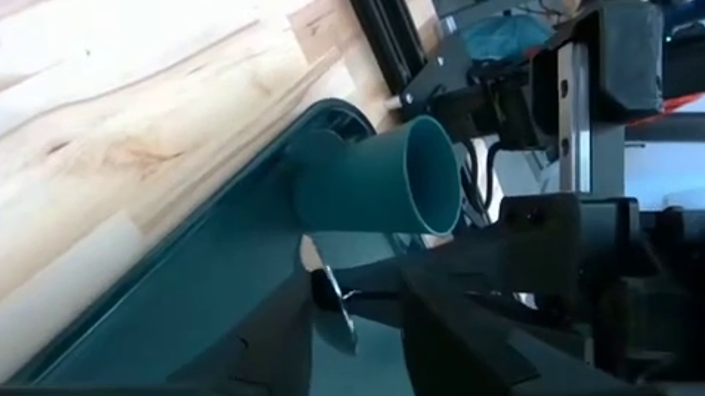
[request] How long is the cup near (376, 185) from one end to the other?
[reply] 124mm
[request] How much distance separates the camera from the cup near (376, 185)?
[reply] 313mm
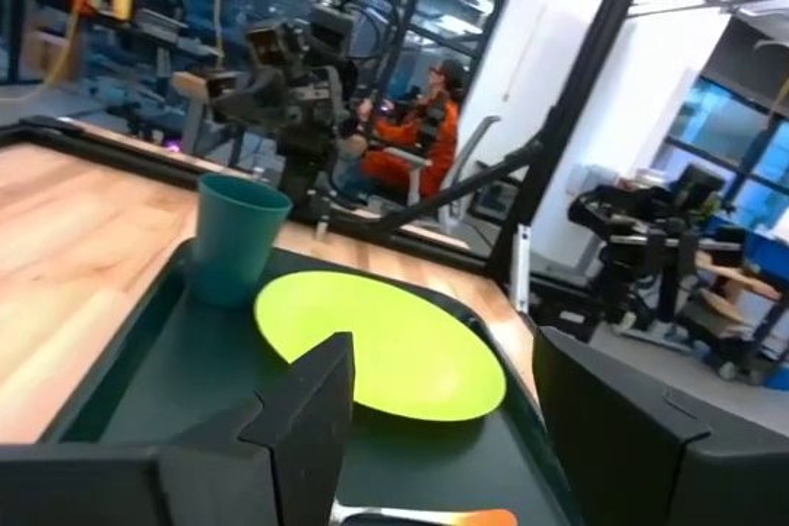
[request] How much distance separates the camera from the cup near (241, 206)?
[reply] 413mm
